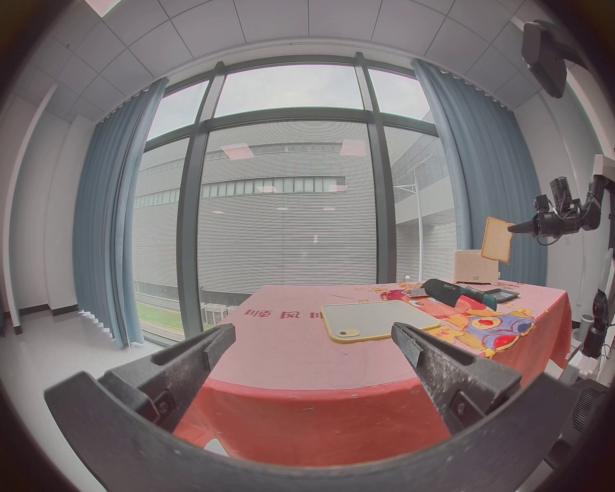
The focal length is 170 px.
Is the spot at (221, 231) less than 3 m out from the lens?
yes
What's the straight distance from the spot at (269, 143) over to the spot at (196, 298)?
1.377 m
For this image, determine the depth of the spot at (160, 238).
1.158 m
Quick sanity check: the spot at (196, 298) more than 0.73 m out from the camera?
yes
